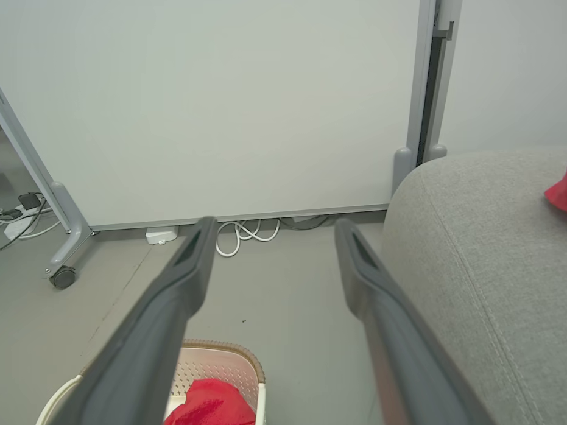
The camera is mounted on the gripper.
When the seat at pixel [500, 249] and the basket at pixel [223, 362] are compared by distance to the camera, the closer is the seat.
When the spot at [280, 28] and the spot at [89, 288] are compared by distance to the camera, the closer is the spot at [280, 28].
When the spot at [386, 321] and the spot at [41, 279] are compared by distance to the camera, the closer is the spot at [386, 321].
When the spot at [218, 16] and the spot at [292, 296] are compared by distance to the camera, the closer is the spot at [218, 16].
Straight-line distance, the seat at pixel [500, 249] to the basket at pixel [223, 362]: 40.1 centimetres.
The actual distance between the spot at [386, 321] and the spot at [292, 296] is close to 65.4 centimetres.
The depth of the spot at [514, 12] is 53.7 centimetres.
